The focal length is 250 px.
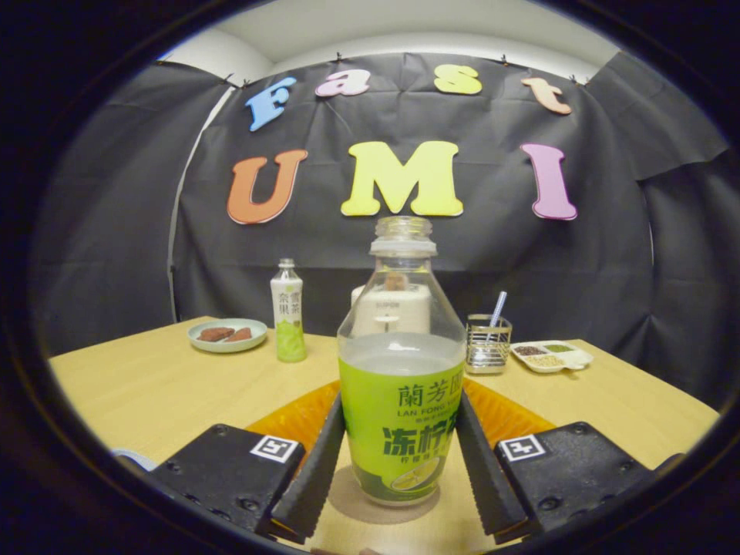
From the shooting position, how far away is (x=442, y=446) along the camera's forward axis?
9.4cm

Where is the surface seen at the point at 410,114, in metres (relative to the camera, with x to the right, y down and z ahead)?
(0.114, -0.651, 0.671)

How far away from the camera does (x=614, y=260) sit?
0.49 metres

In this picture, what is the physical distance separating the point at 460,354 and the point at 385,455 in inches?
2.72

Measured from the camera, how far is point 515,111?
57.3 cm

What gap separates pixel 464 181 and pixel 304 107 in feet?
2.40

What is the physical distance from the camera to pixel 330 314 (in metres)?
0.70

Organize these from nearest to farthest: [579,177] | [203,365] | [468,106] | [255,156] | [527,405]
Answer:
1. [527,405]
2. [203,365]
3. [579,177]
4. [468,106]
5. [255,156]

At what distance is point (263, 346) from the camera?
0.53 m

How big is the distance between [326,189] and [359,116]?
13.96 inches

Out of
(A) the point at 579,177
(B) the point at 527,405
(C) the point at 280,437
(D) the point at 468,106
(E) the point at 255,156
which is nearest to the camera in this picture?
(C) the point at 280,437

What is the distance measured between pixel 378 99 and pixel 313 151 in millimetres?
347

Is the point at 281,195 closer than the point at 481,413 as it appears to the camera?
No

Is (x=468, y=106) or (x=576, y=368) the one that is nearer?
(x=576, y=368)

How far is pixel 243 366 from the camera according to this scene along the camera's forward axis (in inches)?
15.99

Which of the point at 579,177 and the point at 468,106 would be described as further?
the point at 468,106

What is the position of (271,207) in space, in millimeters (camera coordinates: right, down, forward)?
(-328, -260, 742)

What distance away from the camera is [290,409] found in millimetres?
101

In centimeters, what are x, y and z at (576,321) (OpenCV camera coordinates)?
(61.7, 15.1, 54.4)

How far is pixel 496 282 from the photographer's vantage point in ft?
2.01

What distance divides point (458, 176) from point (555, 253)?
0.39m

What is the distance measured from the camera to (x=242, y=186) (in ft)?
2.51

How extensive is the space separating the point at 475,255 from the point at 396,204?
0.28 meters
